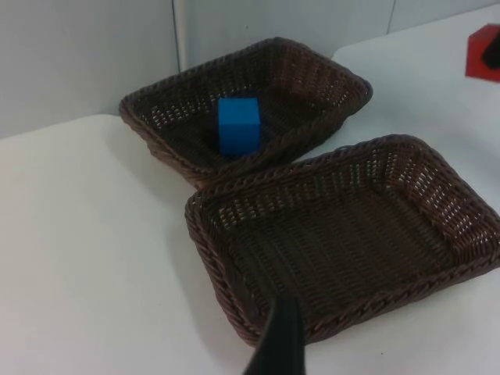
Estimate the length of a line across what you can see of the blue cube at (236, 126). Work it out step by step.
True span ≈ 4.8 cm
Opposite edges: (219, 126), (259, 126)
Span in pixels = 259 - 219 = 40 px
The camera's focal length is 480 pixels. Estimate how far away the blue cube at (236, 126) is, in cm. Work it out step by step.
Depth = focal length * true span / span in pixels = 480 * 4.8 / 40 = 57.6 cm
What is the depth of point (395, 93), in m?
0.744
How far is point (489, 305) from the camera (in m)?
0.489
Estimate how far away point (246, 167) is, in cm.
51.5
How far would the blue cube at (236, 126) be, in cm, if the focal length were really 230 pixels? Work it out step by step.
Depth = focal length * true span / span in pixels = 230 * 4.8 / 40 = 27.6 cm
